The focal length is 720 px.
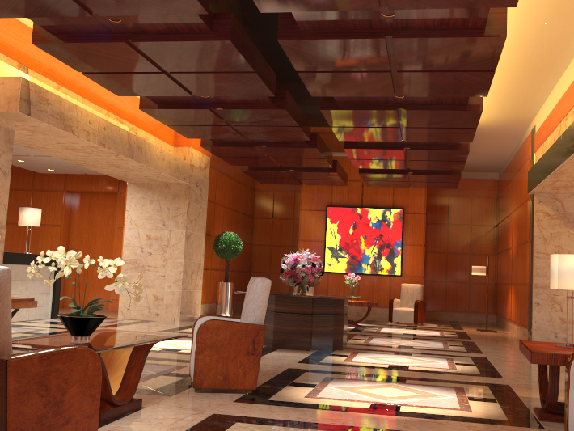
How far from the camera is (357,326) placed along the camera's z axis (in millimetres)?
15263

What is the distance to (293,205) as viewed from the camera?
2098 cm

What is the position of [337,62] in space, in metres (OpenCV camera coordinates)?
(0.54, -1.63, 7.63)

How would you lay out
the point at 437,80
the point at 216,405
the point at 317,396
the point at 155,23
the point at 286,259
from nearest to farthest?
the point at 216,405 < the point at 317,396 < the point at 155,23 < the point at 437,80 < the point at 286,259

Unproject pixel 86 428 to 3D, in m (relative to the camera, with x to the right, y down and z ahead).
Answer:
(-0.95, 1.01, 3.41)

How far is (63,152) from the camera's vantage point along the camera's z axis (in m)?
11.2

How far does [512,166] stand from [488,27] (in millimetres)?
10453

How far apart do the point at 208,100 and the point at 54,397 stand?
7198mm

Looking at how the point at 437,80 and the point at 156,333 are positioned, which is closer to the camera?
the point at 156,333

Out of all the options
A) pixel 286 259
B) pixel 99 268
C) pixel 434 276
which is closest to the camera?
pixel 99 268

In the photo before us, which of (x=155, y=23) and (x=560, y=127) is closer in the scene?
(x=155, y=23)

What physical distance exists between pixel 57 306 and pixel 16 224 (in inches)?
163

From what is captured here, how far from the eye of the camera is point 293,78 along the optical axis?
11492mm

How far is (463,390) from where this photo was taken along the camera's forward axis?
266 inches

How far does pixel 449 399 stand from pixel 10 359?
4173 millimetres

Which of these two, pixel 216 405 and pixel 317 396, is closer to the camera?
pixel 216 405

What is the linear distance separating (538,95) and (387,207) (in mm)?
6850

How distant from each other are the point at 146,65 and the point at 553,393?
545 centimetres

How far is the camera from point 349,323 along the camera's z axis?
1527 cm

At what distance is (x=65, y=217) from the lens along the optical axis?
53.7 ft

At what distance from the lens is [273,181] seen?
17508 mm

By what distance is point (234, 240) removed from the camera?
53.7 feet

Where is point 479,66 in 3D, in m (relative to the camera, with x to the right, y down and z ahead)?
(2.02, -1.57, 7.52)
